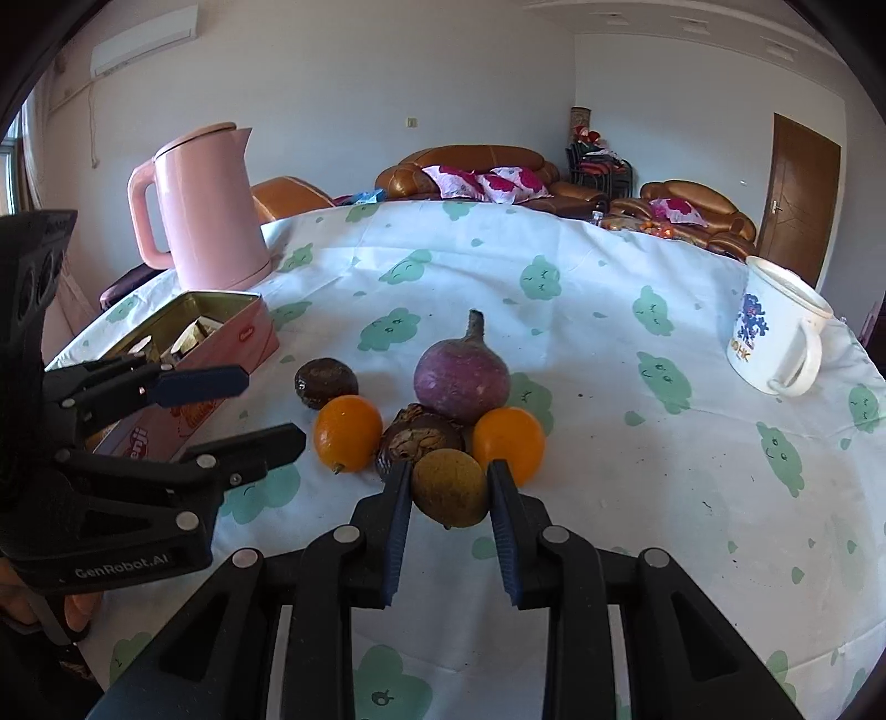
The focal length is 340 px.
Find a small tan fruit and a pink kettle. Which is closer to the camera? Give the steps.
Small tan fruit: pixel (450, 486), depth ~ 10.7 cm
Pink kettle: pixel (205, 205), depth ~ 28.9 cm
Depths: 10.7 < 28.9
Closer to the camera: small tan fruit
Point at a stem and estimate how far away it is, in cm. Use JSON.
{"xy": [475, 325], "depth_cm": 18.6}
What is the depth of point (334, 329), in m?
0.276
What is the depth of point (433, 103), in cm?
223.8
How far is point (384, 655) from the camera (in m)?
0.098
